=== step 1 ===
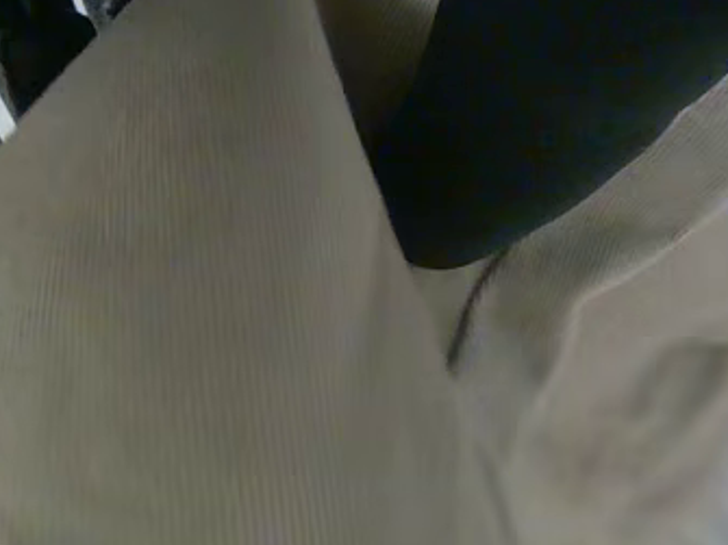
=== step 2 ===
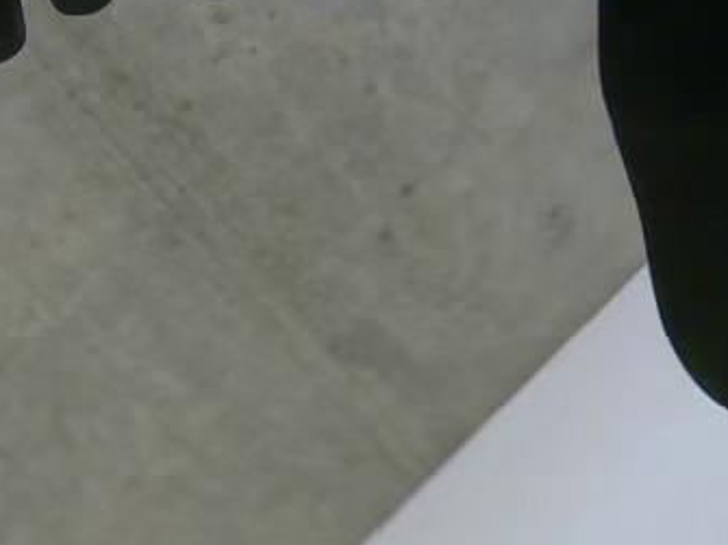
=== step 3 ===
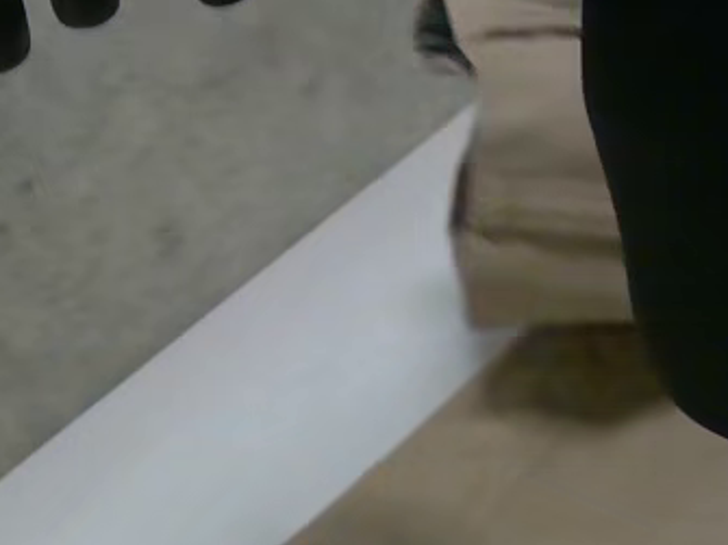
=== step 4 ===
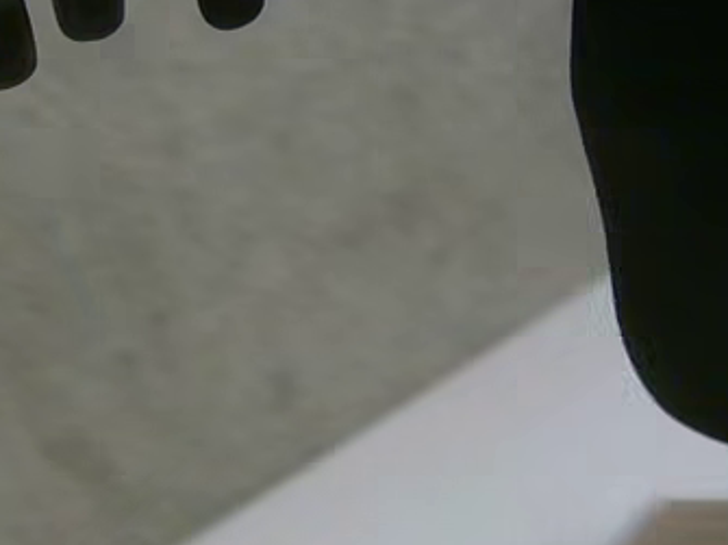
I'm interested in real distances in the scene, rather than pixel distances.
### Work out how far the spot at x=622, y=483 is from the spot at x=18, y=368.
Somewhere around 42.5 centimeters.

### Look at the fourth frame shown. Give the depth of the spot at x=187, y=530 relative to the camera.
It's 65.3 centimeters away.

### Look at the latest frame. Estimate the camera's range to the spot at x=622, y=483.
57.5 centimeters or so.

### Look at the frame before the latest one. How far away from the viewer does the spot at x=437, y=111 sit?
About 88.3 centimeters from the camera.

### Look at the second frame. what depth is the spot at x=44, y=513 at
Maybe 54.0 centimeters.

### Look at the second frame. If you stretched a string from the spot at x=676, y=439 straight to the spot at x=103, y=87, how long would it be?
roughly 42.7 centimeters

